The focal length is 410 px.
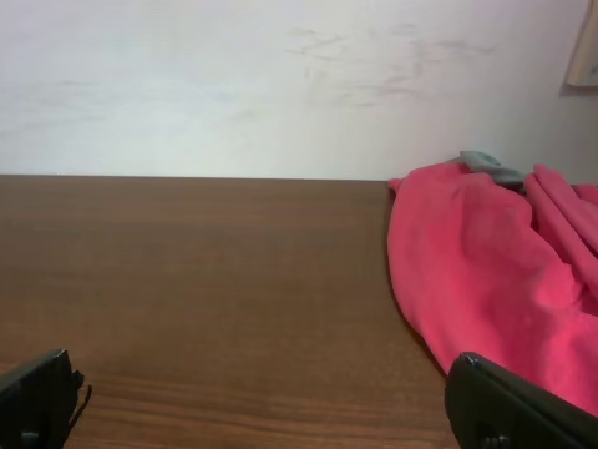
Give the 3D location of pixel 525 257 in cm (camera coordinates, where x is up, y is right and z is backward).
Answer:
(-2.7, 18.5, -35.1)

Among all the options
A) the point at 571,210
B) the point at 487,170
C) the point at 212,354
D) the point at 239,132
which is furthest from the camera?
the point at 239,132

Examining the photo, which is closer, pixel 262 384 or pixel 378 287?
pixel 262 384

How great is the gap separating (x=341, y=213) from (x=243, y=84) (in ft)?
0.747

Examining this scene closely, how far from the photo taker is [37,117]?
22.89 inches

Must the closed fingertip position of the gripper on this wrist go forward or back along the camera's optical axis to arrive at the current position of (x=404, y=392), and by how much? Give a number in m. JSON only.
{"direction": "forward", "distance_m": 0.203}

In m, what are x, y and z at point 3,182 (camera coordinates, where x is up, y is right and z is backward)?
(0.067, -0.476, -0.603)

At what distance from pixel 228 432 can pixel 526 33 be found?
0.568 m

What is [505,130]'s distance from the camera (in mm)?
593

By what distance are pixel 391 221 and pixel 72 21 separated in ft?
1.632

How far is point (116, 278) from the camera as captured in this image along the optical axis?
398 mm

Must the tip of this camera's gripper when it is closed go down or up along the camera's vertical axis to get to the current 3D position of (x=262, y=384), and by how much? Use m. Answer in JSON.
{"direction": "down", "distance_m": 0.084}

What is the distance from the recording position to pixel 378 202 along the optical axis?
562mm

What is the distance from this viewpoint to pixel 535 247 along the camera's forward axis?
1.145ft

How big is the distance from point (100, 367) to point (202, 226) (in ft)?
0.743

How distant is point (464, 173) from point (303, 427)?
389 millimetres

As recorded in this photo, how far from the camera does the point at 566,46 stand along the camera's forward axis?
53.9cm

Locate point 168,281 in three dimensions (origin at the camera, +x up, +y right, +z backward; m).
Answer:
(-0.057, -0.132, -0.399)

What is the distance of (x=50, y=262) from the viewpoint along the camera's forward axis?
421mm

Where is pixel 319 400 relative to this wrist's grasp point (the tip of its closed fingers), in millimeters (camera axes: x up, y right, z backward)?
(-90, 23, -194)

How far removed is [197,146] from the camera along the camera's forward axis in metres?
0.605

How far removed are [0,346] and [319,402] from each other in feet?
0.874

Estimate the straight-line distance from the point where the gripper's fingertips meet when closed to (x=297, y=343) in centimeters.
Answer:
24.8

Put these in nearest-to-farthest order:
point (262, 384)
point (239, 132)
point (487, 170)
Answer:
point (262, 384), point (487, 170), point (239, 132)

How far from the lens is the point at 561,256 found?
34.8 cm

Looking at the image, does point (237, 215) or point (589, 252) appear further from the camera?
point (237, 215)

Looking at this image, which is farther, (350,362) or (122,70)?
(122,70)
